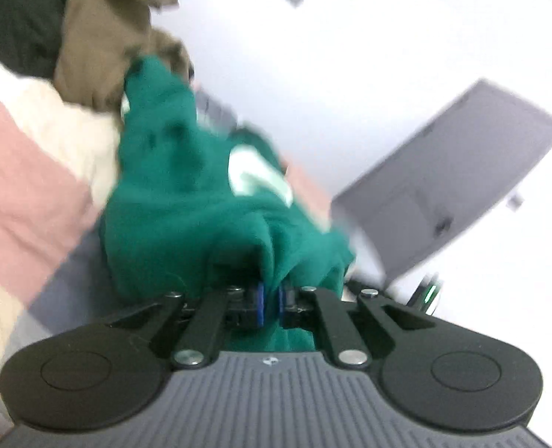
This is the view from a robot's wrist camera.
**Give me the depth of point column 313, row 31.
A) 2.78 m
B) 1.35 m**
B

**What's the range from the camera to point column 348, row 138?
A) 0.84 m
B) 3.89 m
C) 0.39 m
D) 1.81 m**
D

**Kindly provide the distance between point column 313, row 31 and point column 355, row 55.
A) 0.45 m
B) 0.30 m
C) 0.67 m**
B

